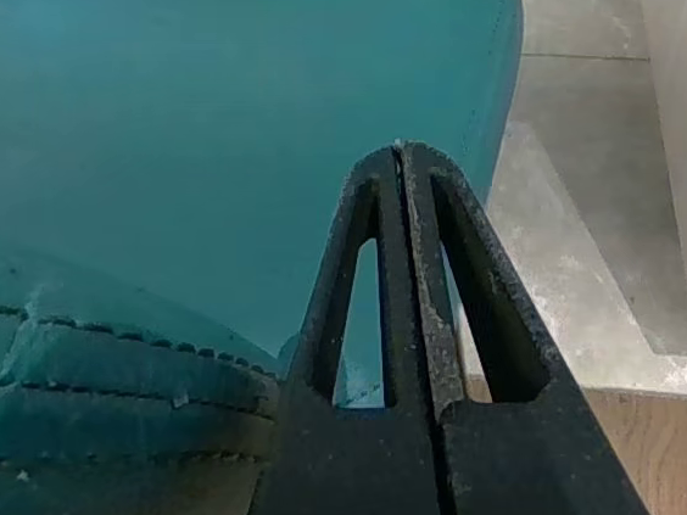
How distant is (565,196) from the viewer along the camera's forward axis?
1074mm

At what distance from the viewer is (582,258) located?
3.307 feet

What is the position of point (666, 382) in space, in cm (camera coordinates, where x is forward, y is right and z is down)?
(89.7, 36.4, 14.0)

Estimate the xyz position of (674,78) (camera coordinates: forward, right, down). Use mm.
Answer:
(1017, 433, -235)

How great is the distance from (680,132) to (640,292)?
206 mm

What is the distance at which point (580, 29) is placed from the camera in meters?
1.299

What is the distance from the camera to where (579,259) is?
1008mm

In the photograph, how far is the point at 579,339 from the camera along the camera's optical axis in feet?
3.071

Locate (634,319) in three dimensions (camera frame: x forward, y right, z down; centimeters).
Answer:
(95.0, 34.7, 7.4)

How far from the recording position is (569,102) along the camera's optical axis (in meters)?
1.190

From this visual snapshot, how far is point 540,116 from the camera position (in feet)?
3.864

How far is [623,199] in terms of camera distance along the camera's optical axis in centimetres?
106.8

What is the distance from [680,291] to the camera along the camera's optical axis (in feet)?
3.183
